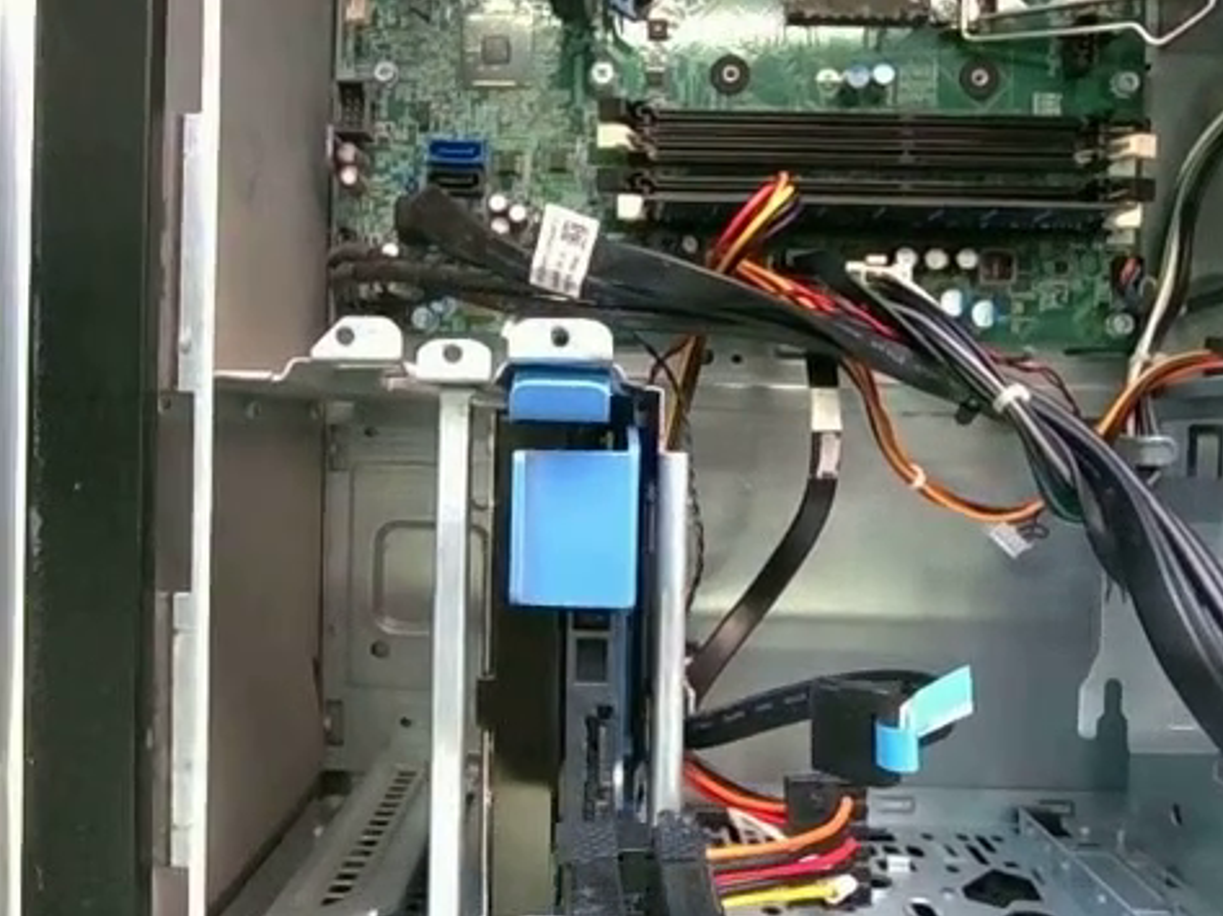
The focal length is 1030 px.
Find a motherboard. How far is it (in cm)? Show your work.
Pixel: (619, 16)
Endpoints: (337, 78), (1146, 78)
Size in the image = 1146 - 337 = 809 px
Physical size: about 24.2 cm
Depth = focal length * physical size / size in the image = 1030 * 24.2 / 809 = 30.8 cm
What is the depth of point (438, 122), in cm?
31.2
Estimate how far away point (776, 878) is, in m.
0.174
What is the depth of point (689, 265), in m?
0.237
